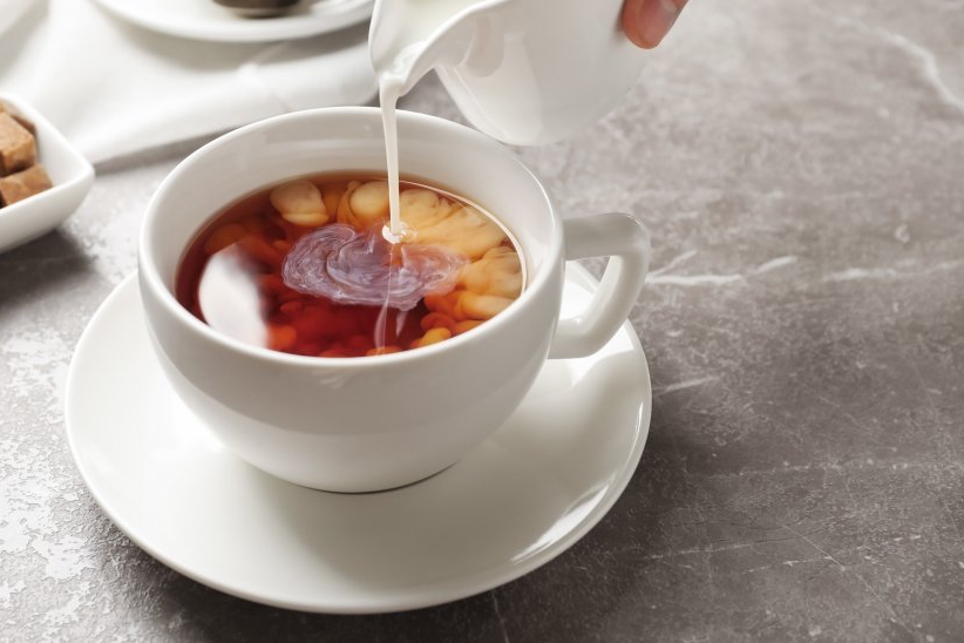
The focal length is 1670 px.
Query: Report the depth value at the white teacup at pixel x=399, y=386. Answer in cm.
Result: 39 cm
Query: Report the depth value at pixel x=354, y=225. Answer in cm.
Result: 48 cm
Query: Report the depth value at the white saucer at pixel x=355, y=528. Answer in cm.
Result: 42 cm
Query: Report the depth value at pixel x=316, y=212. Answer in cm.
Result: 47 cm
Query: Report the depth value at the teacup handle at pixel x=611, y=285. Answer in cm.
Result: 45 cm
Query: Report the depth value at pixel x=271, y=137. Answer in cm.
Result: 46 cm
